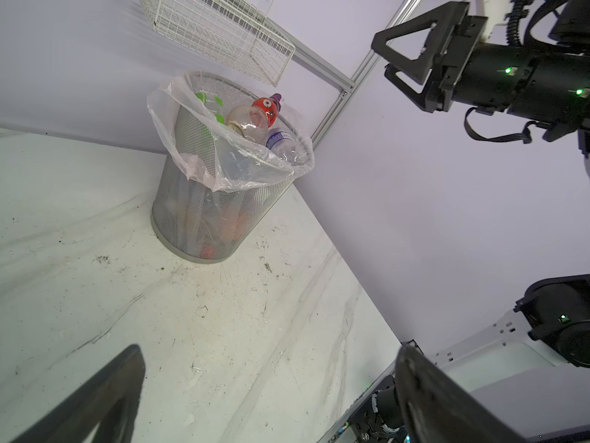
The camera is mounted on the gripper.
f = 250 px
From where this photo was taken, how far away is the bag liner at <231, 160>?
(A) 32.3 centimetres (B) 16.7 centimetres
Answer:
(A) 32.3 centimetres
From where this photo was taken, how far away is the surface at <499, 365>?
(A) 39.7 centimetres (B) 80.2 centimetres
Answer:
(A) 39.7 centimetres
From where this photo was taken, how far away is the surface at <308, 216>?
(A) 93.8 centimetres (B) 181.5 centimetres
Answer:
(A) 93.8 centimetres
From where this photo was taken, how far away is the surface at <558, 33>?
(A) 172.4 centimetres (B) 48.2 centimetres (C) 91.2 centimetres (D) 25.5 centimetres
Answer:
(D) 25.5 centimetres
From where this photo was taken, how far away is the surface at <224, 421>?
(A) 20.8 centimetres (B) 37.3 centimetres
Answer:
(B) 37.3 centimetres
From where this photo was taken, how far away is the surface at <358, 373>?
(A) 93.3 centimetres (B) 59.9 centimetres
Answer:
(B) 59.9 centimetres
